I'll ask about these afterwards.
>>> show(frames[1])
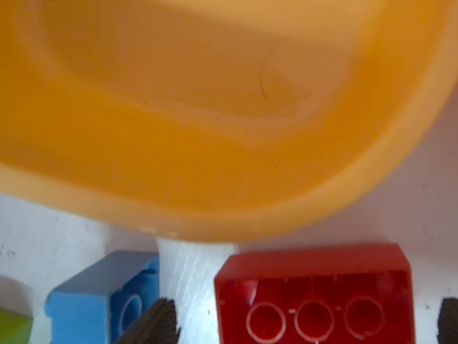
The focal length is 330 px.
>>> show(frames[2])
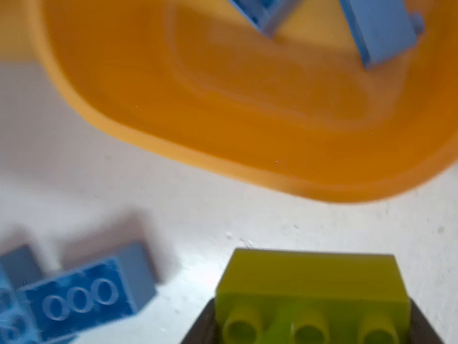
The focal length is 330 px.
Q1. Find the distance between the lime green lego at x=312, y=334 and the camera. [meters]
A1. approximately 0.080 meters

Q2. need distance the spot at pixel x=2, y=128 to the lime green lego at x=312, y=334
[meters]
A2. approximately 0.227 meters

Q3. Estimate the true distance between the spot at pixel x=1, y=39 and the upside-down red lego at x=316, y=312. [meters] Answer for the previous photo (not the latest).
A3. approximately 0.142 meters

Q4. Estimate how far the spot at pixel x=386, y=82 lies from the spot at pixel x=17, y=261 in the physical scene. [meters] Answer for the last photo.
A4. approximately 0.231 meters

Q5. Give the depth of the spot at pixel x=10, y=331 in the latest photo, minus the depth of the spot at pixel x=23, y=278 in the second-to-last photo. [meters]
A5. 0.062 meters

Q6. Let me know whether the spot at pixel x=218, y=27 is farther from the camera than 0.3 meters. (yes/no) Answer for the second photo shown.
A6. no

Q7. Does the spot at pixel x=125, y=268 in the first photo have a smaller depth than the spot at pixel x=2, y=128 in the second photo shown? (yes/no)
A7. yes

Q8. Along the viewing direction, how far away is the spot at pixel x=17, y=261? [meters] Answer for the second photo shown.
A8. approximately 0.232 meters

